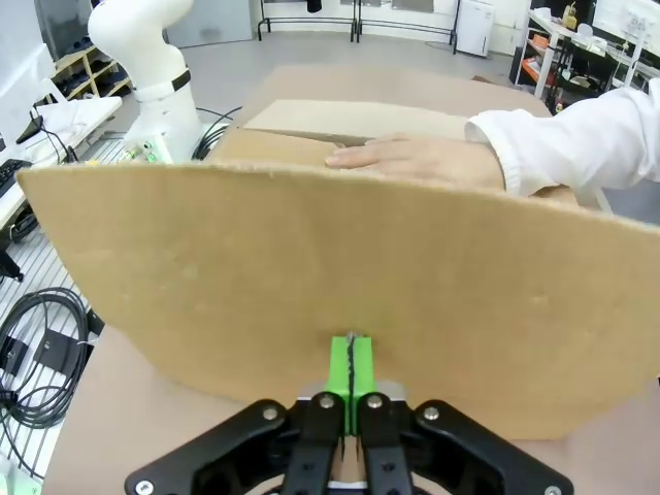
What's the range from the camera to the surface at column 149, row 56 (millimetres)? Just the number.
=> 516
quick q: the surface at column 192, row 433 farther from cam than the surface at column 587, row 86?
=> No.
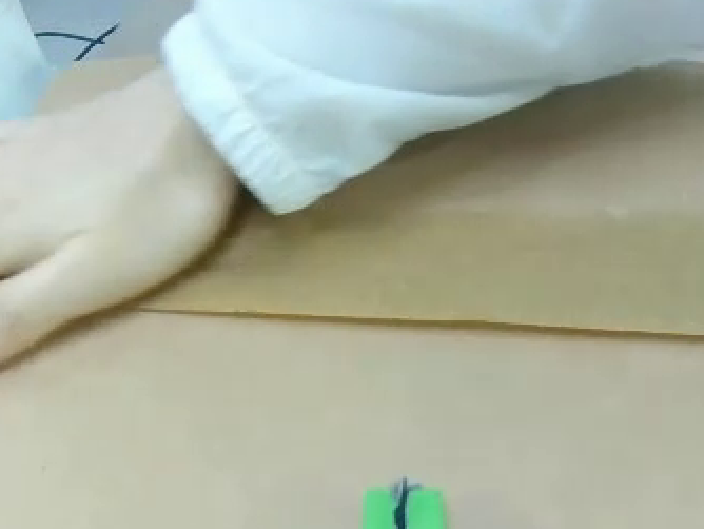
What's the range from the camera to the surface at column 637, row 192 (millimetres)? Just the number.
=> 233
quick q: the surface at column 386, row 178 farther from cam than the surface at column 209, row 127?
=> Yes.
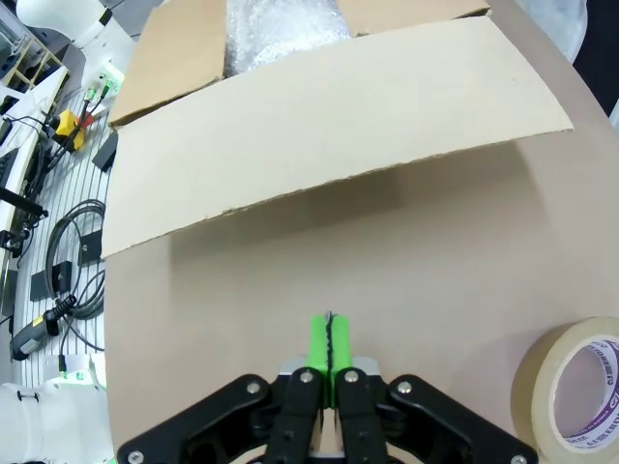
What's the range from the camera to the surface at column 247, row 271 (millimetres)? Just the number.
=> 307
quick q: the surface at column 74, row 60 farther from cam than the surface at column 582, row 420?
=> Yes.
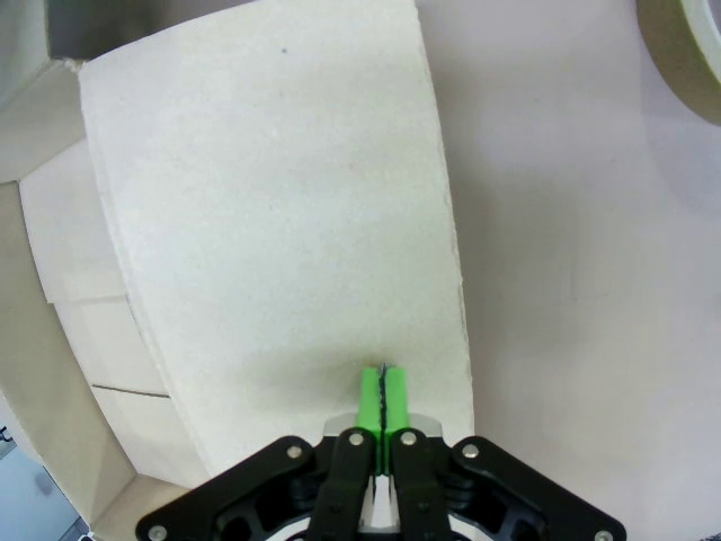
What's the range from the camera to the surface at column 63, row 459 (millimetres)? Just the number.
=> 287
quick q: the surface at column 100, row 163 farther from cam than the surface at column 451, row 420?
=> No.
